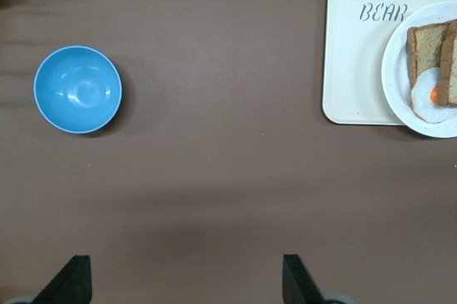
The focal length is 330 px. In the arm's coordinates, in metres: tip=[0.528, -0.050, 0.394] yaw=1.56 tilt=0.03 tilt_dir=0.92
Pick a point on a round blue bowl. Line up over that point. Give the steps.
Round blue bowl: at (78, 85)
Where the gripper would land: (198, 151)
Offset right in the picture ≈ -0.195 m
Offset up in the picture ≈ 0.116 m
Picture right, in the arm's axes = (cos(yaw), sin(yaw)) = (cos(1.56), sin(1.56)) = (0.011, 1.000)
Picture up, in the arm's axes = (-sin(yaw), cos(yaw)) = (-1.000, 0.011)
Move = offset right × picture right + offset up × picture up = -0.195 × (0.011, 1.000) + 0.116 × (-1.000, 0.011) = (-0.118, -0.194) m
Target = tip + move = (0.528, -0.050) + (-0.118, -0.194) = (0.410, -0.244) m
Length of the move = √((-0.118)² + (-0.194)²) = 0.227 m
Lined up to begin with (within 0.02 m)? 0.227 ≥ 0.02, so no
